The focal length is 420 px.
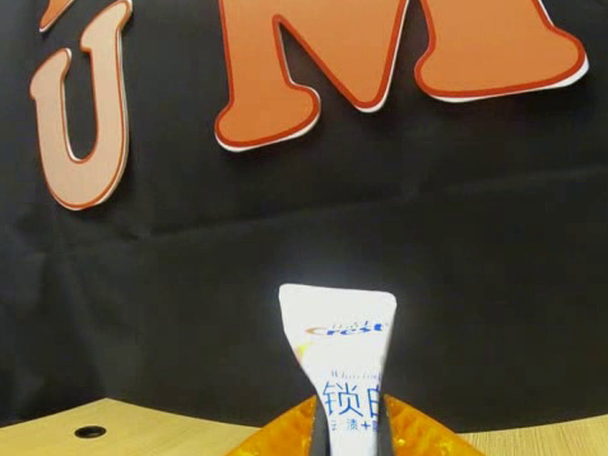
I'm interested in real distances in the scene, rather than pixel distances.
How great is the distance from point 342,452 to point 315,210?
0.32 meters

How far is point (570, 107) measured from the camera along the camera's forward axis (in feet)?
0.99

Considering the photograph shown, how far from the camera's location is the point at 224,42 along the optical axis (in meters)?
0.43

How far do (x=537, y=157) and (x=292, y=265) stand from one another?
27.1 centimetres

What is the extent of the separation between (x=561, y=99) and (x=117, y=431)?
747mm

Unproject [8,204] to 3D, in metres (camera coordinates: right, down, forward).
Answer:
(-0.549, -0.059, 0.637)

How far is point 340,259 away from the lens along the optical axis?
0.42m

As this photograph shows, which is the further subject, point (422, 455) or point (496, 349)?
point (496, 349)

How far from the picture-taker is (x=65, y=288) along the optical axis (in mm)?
626

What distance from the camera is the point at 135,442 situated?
1.624ft

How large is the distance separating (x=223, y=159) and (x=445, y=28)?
277 millimetres

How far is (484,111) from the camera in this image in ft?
1.10

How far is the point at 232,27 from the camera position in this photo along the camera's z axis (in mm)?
422

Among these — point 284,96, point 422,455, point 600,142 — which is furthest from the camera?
point 284,96

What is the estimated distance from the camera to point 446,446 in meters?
0.10

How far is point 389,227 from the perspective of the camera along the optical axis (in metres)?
0.39

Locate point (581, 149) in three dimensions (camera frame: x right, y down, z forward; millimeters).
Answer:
(239, -82, 304)

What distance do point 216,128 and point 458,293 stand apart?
32.2cm

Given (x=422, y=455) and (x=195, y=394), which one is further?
(x=195, y=394)

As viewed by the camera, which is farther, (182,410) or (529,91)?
(182,410)

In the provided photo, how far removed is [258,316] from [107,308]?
27.5 centimetres

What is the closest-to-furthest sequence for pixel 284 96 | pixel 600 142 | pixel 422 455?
pixel 422 455 → pixel 600 142 → pixel 284 96

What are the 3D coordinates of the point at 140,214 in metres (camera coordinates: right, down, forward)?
(-0.214, -0.023, 0.525)
